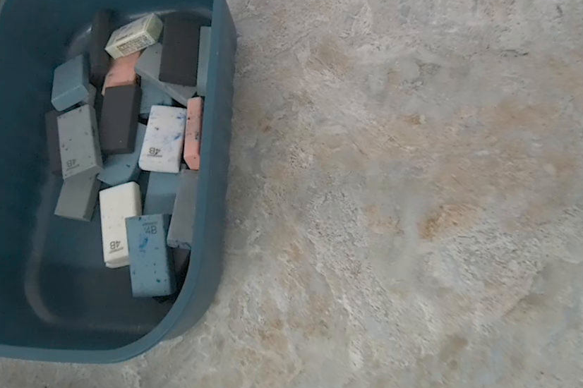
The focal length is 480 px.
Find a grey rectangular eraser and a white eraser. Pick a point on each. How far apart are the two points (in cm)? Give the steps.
Grey rectangular eraser: at (178, 209), depth ~ 27.8 cm
White eraser: at (159, 159), depth ~ 30.1 cm
Difference in the image plane ~ 3.2 cm
Depth difference = 30.1 - 27.8 = 2.3 cm
Straight-line distance = sqrt(difference in the image plane**2 + depth difference**2) = sqrt(3.2**2 + 2.3**2) = 3.9 cm
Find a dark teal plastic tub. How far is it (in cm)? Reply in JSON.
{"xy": [32, 300], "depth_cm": 31.4}
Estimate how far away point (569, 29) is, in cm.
28.6
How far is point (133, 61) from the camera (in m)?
0.346
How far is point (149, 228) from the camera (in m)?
0.277
